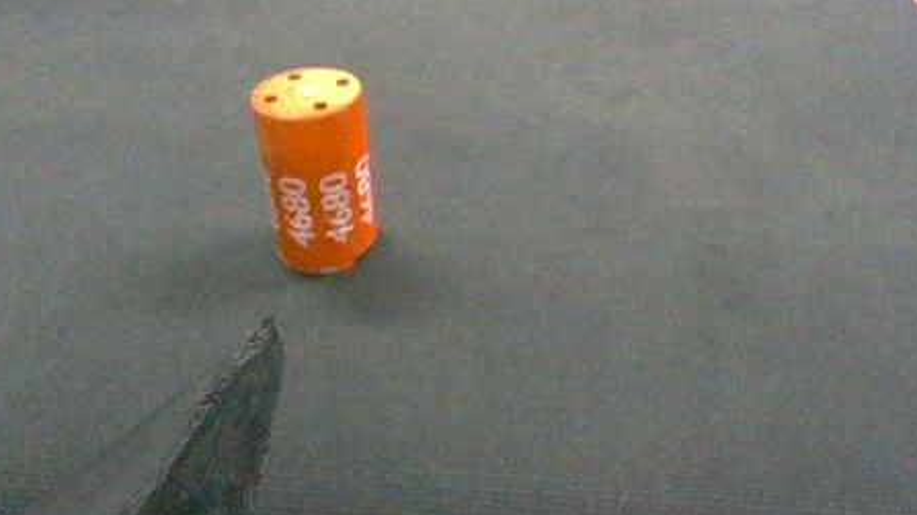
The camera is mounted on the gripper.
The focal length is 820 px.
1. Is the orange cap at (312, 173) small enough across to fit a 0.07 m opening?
yes
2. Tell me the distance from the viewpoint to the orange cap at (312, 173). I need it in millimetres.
Roughly 338 mm.
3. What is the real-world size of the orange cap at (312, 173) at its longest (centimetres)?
Around 9.0 cm, longest side.
